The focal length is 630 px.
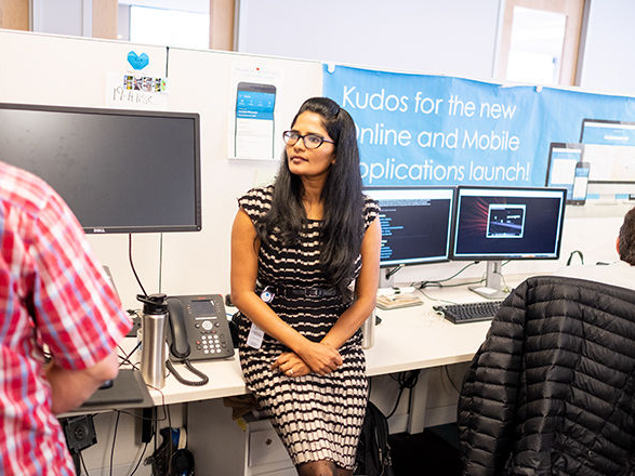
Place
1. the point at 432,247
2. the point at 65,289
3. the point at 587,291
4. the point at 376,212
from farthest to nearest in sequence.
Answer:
the point at 432,247
the point at 376,212
the point at 587,291
the point at 65,289

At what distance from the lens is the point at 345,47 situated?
369 cm

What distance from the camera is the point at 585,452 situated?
152cm

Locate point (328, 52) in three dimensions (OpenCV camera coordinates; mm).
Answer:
(63, -1075, 3644)

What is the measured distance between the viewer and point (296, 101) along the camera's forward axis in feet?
7.20

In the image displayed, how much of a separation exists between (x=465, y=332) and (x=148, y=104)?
1.26m

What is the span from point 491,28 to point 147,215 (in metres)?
3.14

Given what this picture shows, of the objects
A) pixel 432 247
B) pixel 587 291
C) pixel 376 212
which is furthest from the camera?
pixel 432 247

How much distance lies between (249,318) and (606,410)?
3.02ft

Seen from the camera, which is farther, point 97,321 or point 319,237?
point 319,237

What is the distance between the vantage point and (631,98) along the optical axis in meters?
2.94

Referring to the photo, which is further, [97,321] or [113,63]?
[113,63]

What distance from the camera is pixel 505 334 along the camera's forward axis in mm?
1613

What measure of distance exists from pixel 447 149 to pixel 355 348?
1128mm

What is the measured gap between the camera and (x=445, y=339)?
2.02m

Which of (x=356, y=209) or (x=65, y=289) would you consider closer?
(x=65, y=289)

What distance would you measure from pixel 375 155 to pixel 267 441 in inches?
45.4

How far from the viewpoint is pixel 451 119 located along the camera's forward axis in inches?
100

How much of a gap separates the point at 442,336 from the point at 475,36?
2632 millimetres

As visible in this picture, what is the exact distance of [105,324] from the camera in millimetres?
762

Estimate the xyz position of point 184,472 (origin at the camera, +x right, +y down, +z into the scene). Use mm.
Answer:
(-451, 794, 2135)

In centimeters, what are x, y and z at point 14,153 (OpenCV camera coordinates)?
(-74, -21, 153)

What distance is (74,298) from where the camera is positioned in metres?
0.73
